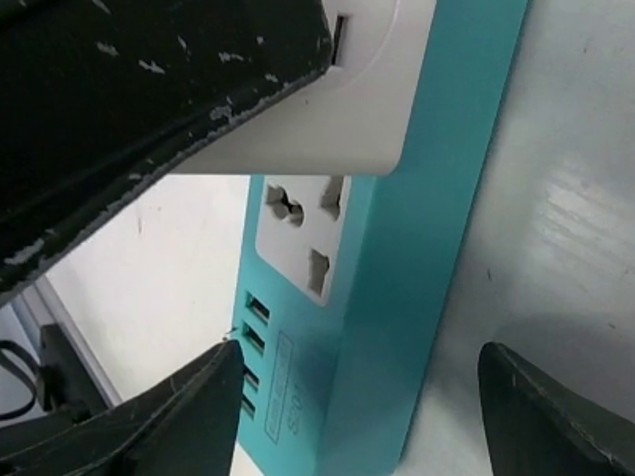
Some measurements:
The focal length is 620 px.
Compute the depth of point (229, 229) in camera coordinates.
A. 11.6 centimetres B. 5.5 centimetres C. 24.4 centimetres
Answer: C
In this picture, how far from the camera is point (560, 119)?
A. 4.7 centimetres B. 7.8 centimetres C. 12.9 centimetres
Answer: C
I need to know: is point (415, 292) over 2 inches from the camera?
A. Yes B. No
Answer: A
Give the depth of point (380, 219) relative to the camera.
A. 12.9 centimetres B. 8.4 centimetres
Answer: A
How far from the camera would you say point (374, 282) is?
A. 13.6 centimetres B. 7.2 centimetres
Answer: A
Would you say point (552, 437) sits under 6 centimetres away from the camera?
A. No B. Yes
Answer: A
